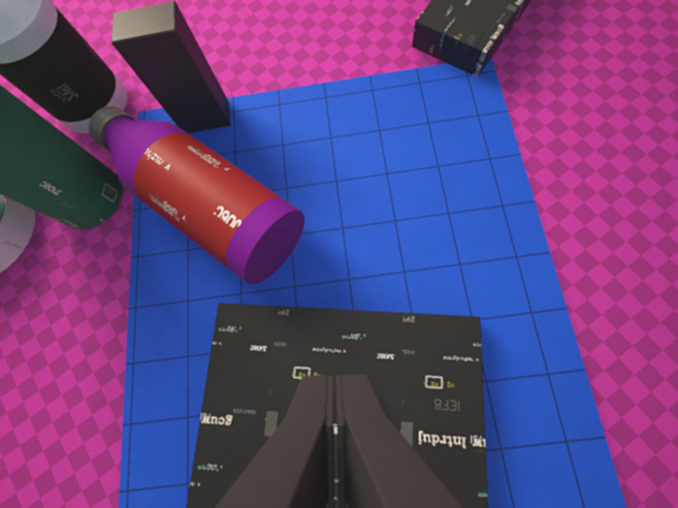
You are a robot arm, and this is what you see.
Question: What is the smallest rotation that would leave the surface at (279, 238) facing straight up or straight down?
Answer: 90°

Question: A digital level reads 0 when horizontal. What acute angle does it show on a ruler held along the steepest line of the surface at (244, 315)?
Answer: 0°

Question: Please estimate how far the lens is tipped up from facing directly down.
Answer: 18°

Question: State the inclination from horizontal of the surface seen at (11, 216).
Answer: 90°

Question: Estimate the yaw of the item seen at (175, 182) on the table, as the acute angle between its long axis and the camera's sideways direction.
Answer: 37°

